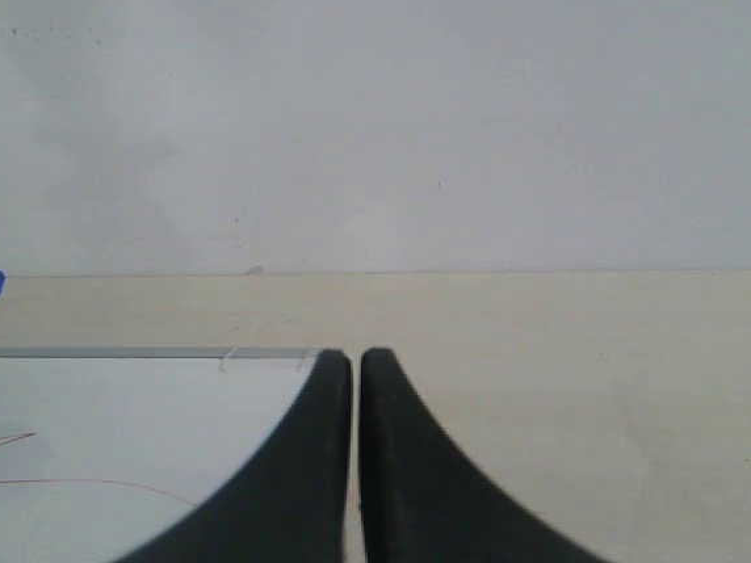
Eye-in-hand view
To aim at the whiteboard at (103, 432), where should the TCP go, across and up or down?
Left 18.3cm, down 23.4cm.
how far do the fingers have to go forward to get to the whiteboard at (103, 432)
28.7cm.
